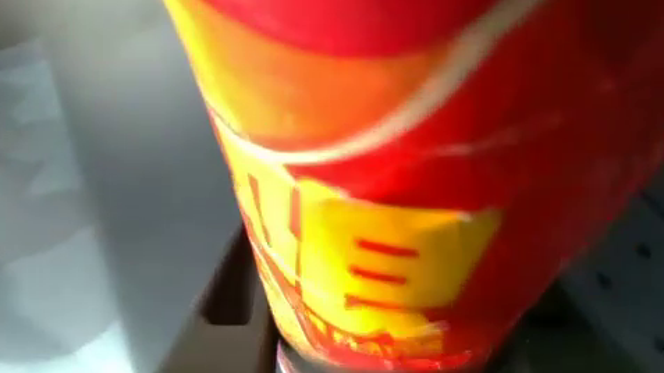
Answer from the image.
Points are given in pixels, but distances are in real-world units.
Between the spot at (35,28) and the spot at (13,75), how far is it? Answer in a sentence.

Taking depth into account, the spot at (13,75) and the spot at (35,28) are 4.4 cm apart.

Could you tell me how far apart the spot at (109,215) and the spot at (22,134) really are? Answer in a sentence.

The spot at (22,134) lies at a distance from the spot at (109,215) of about 8.1 cm.

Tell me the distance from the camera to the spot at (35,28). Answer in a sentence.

Looking through the camera, the spot at (35,28) is about 29.8 cm away.

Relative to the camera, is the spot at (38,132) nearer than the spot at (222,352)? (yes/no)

no

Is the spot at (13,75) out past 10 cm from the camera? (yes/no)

yes

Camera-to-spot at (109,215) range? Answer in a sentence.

The photo places the spot at (109,215) at a depth of 21.6 cm.

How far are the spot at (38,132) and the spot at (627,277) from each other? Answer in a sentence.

The direct distance between the spot at (38,132) and the spot at (627,277) works out to 28.1 cm.

